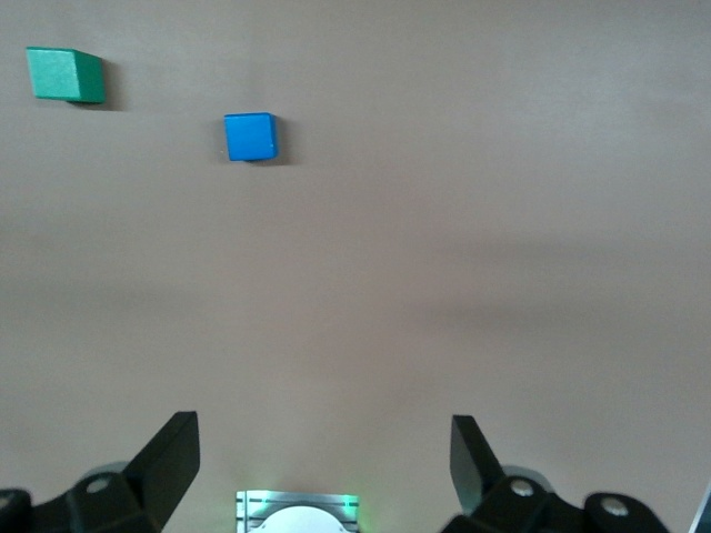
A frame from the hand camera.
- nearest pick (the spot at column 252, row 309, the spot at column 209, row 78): spot at column 209, row 78
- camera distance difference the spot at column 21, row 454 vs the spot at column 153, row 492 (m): 0.528
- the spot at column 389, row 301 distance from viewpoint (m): 0.587
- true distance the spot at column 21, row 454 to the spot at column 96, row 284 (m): 0.313
